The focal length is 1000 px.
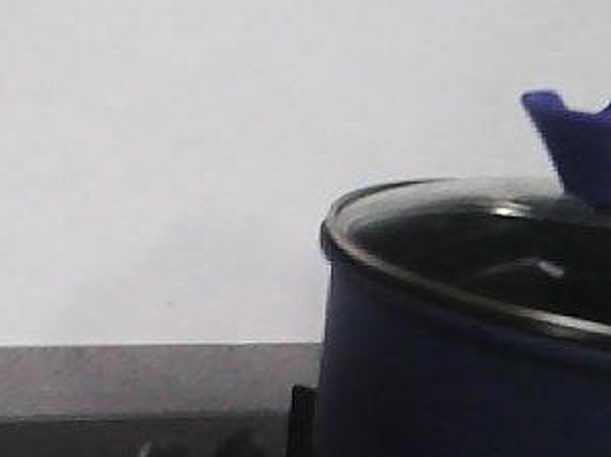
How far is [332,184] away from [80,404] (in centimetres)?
19.3

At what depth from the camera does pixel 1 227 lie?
541mm

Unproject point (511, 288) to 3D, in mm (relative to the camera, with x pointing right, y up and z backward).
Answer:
(55, -16, -279)

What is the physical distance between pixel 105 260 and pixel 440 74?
219mm

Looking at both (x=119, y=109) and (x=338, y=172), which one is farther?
(x=338, y=172)

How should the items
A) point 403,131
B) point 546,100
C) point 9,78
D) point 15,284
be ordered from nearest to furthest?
1. point 546,100
2. point 9,78
3. point 15,284
4. point 403,131

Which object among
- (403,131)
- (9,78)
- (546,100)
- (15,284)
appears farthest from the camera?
(403,131)

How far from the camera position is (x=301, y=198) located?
586 mm

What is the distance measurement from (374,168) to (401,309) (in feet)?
1.027

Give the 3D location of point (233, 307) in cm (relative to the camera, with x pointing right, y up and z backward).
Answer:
(-4.3, -4.7, -59.8)

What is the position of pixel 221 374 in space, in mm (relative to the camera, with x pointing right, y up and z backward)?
(-47, -81, -559)

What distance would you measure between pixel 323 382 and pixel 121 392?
0.705 feet

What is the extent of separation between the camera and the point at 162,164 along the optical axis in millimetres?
555

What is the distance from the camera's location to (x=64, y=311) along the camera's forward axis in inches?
22.34

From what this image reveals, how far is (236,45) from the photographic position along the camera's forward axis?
0.547m

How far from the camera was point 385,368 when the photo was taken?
0.298 metres

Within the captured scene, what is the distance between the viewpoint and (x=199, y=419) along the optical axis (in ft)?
1.637

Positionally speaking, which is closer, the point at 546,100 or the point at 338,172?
the point at 546,100

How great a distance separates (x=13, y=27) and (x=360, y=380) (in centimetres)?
30.0

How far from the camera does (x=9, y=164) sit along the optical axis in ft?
1.739

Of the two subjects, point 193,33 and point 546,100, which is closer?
point 546,100

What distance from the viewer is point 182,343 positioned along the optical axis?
595 millimetres

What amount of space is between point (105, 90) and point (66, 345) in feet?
0.498
